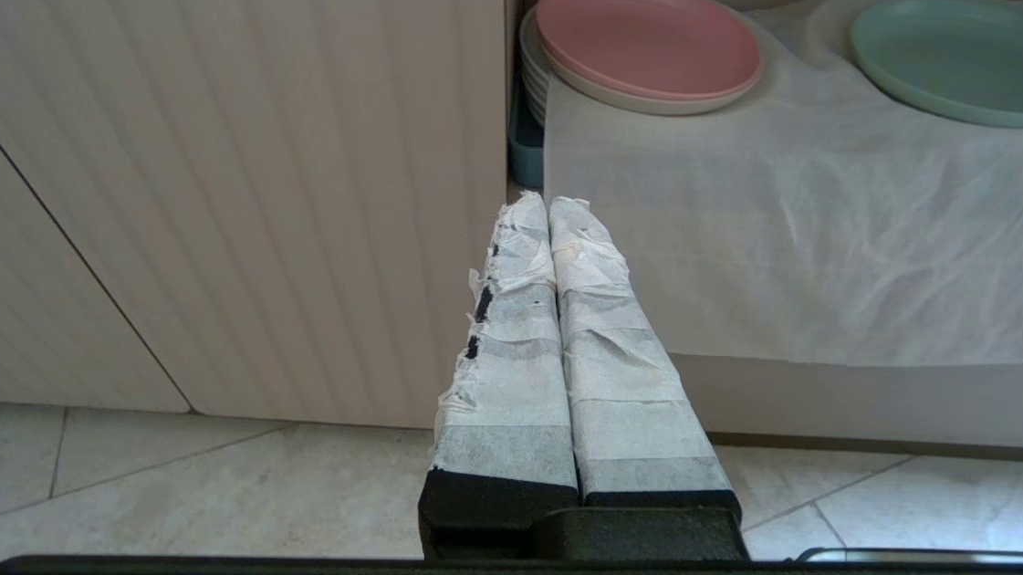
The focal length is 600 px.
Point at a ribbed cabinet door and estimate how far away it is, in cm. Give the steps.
Pixel: (214, 155)
Edges: (23, 172), (504, 172)
Apparent span = 504 - 23 = 481 px
True span ≈ 39.0 cm
Depth = focal length · true span / apparent span = 600 · 39.0 / 481 = 48.6 cm
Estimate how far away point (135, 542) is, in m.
0.719
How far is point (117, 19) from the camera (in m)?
0.376
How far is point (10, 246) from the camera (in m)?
0.549
